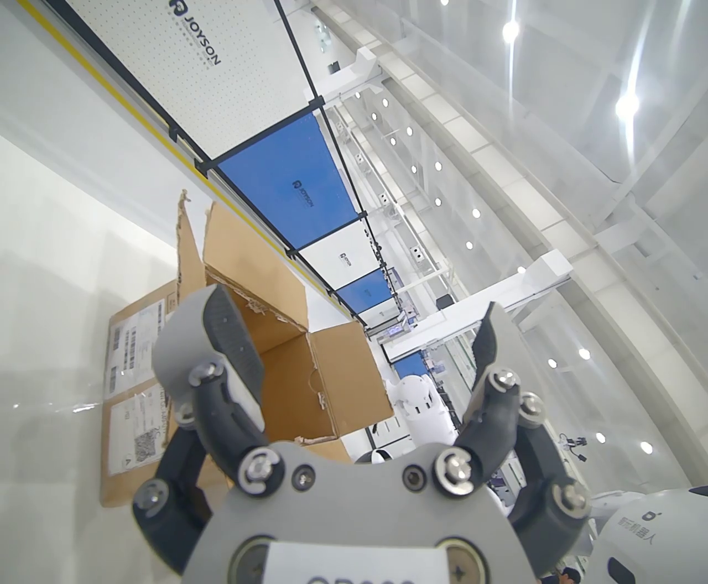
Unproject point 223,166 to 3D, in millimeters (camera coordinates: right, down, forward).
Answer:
(-1186, -1081, 2217)

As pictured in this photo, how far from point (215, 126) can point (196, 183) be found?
0.459m

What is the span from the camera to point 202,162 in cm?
215.2

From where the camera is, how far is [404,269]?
22.502 feet

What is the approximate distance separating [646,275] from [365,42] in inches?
309.63

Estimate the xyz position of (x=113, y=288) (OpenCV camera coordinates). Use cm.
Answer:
(-37.0, -0.4, 37.6)

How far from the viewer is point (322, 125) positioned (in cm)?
224.1

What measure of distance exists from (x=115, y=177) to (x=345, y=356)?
5.246 ft

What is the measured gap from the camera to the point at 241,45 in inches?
62.94

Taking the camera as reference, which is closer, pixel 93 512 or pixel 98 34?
pixel 93 512

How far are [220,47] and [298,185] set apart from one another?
1193 millimetres

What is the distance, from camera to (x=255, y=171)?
235.0 cm

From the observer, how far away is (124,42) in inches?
54.38

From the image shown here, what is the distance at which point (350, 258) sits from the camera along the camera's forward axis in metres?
3.910

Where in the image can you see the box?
(276, 343)

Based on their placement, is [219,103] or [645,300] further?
[645,300]

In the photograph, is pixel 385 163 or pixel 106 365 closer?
pixel 106 365

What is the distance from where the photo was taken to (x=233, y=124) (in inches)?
77.88
